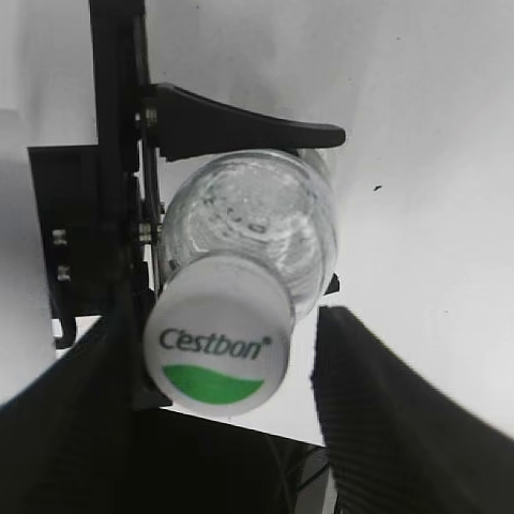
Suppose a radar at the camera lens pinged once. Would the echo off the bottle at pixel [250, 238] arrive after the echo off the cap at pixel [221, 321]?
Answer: yes
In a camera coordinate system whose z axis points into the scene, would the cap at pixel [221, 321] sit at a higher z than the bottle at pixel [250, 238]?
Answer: no
